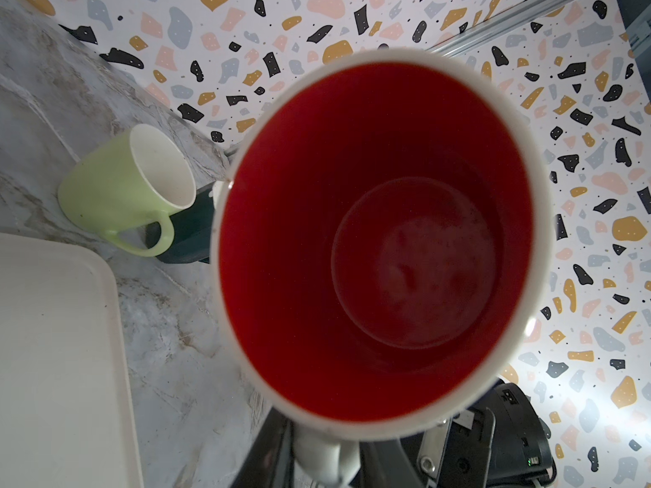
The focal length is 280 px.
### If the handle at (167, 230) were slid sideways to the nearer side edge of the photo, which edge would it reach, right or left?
left

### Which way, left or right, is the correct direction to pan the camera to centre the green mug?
left

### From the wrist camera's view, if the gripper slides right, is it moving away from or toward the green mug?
away from

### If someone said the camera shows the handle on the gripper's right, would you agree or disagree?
disagree

